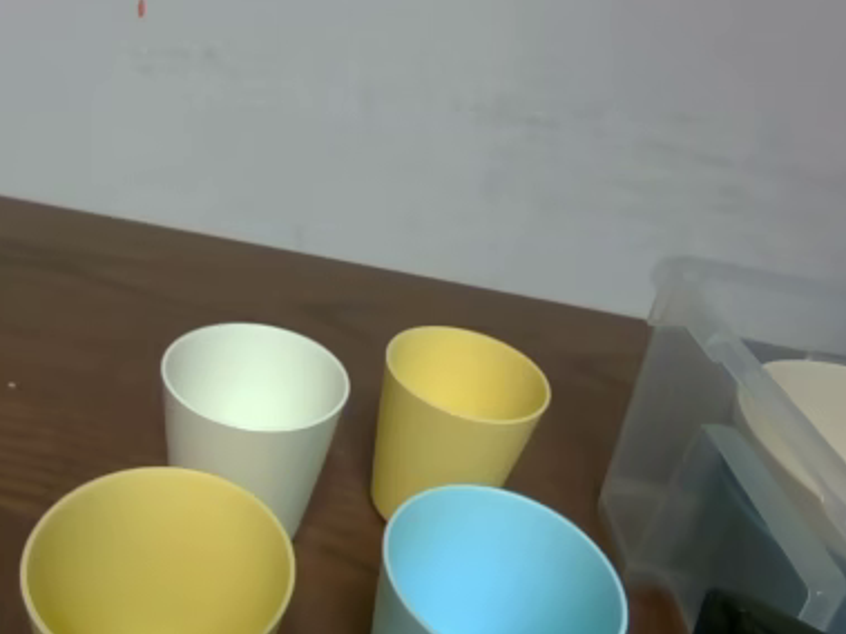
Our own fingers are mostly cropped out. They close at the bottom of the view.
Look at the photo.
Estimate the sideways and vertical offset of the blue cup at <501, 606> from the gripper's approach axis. right by 6.4 cm, then down by 12.6 cm
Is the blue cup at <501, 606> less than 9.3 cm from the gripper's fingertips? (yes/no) no
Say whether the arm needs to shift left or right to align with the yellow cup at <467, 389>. right
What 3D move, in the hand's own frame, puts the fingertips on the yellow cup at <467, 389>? right by 6.8 cm, then down by 9.3 cm, then forward by 24.7 cm
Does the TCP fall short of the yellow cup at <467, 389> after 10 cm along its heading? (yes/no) yes
